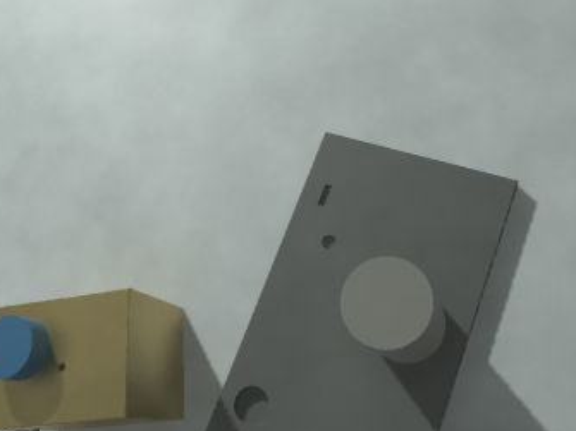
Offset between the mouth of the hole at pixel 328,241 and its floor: 0.3 centimetres
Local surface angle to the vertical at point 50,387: 90°
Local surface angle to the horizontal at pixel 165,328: 90°
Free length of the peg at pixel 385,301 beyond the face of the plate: 6.4 centimetres
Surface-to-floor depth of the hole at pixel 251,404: 0.6 centimetres
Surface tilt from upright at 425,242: 90°
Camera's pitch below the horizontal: 65°
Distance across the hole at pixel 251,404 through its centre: 2.0 centimetres
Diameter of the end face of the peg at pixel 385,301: 4.2 centimetres
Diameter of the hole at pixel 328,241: 0.8 centimetres
